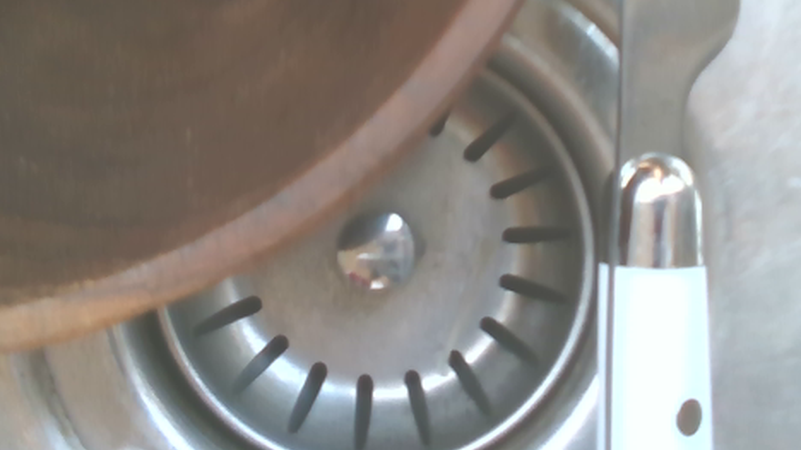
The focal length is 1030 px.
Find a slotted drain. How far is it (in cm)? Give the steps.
Pixel: (380, 358)
Endpoints: (246, 437), (582, 189)
Apparent size = sqrt((582 - 246)^2 + (437 - 189)^2) = 418 px
Real size: about 7.4 cm
Distance from the camera = focal length * real size / apparent size = 1030 * 7.4 / 418 = 18.2 cm
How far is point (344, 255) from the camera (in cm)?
19.6
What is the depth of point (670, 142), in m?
0.147
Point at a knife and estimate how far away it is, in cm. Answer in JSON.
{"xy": [654, 259], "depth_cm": 14.2}
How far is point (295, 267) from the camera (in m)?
0.196
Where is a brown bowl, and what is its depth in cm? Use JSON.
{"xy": [112, 117], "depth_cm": 15.9}
